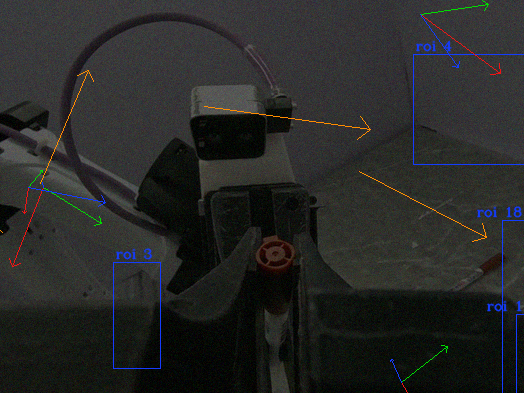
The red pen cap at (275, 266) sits 11 centimeters from the camera.
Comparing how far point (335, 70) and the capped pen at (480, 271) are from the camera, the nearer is the capped pen at (480, 271).
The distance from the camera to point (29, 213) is 38 centimeters.
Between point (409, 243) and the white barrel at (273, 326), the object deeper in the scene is point (409, 243).
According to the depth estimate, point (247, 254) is 11 centimeters from the camera.
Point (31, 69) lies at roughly 61 centimeters from the camera.
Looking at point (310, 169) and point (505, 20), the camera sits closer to point (505, 20).
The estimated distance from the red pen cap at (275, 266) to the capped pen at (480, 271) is 48 centimeters.
